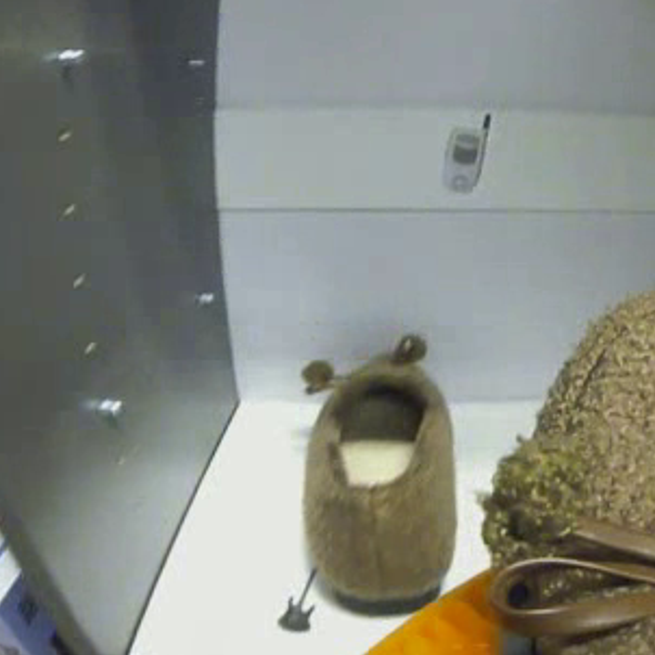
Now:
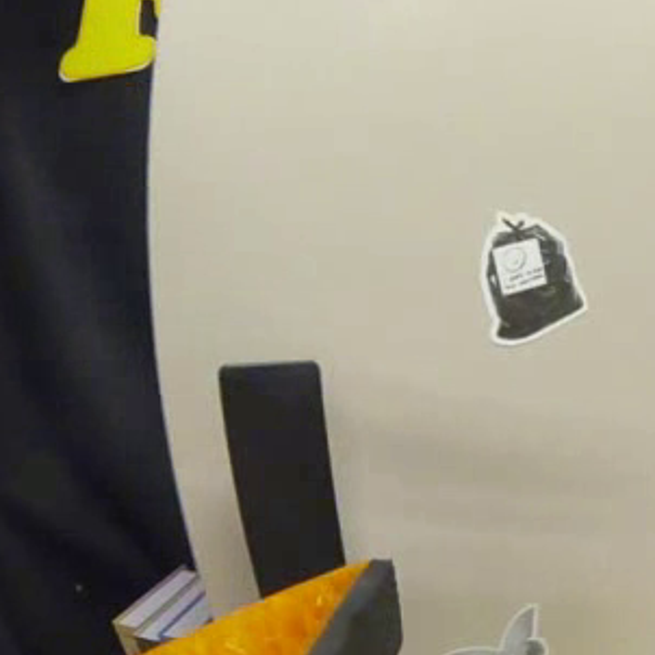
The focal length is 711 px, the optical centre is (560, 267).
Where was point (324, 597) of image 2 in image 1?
moved
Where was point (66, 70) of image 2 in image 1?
out of view
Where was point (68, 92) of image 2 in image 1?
out of view
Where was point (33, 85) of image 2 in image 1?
out of view
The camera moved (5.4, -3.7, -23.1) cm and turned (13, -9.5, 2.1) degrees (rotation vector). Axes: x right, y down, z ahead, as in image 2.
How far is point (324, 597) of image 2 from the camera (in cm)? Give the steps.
Same point in image 1: it moved, so can't triangulate
Estimated depth ≈ 12.5 cm
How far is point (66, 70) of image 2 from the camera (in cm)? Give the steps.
Same point in image 1: out of view, so can't triangulate
Estimated depth ≈ 85.4 cm
